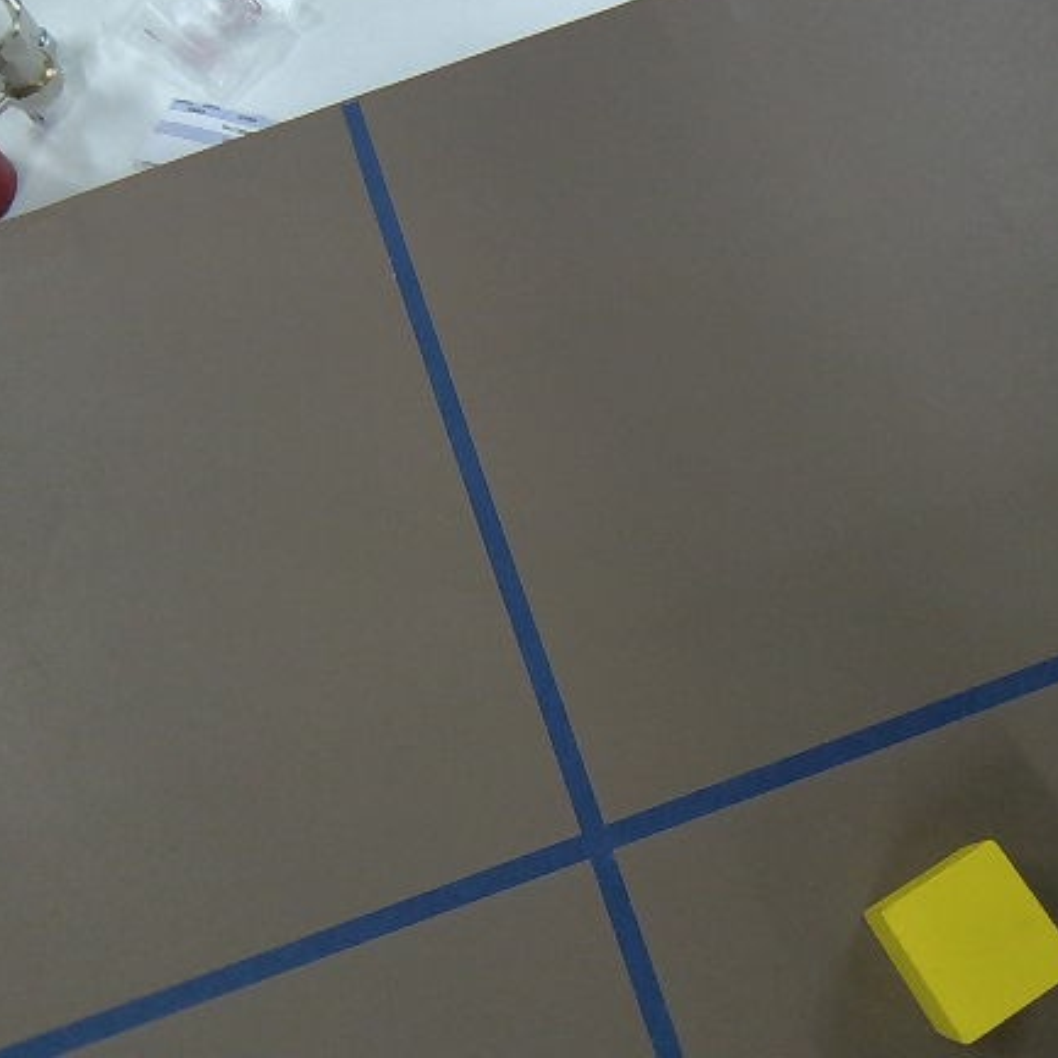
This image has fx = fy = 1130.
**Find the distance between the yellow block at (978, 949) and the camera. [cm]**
39.6

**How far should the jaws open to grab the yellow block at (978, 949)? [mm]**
54

